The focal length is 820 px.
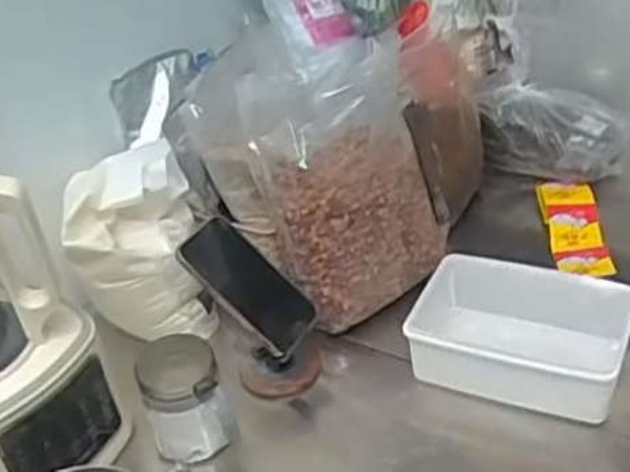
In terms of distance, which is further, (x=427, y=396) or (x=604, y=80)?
(x=604, y=80)

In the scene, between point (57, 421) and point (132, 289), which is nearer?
point (57, 421)

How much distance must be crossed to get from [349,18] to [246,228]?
390mm

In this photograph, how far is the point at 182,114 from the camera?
3.056 feet

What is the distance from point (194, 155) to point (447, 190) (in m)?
0.332

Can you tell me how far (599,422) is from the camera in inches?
32.25

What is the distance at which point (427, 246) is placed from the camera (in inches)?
39.50

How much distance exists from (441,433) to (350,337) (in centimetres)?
17.3

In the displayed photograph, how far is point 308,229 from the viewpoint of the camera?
92.4 centimetres

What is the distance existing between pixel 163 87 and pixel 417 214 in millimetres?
369

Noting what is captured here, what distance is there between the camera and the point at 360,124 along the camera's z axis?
37.73 inches

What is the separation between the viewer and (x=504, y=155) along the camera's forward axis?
1196mm

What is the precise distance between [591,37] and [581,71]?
6.9cm

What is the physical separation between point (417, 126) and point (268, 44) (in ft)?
0.685

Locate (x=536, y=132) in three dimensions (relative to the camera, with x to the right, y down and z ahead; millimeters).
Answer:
(309, -145, 1144)

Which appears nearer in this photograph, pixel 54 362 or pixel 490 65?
pixel 54 362

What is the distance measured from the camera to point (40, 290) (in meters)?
0.791

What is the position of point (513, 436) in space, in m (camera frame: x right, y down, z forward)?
(0.200, 0.202, 0.828)

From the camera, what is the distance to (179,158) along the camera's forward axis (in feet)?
3.186

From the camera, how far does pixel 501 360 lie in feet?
2.737

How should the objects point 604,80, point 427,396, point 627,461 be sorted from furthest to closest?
point 604,80 → point 427,396 → point 627,461

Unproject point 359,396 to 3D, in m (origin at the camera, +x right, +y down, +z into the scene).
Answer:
(0.050, 0.183, 0.936)

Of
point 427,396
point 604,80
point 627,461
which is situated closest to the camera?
point 627,461
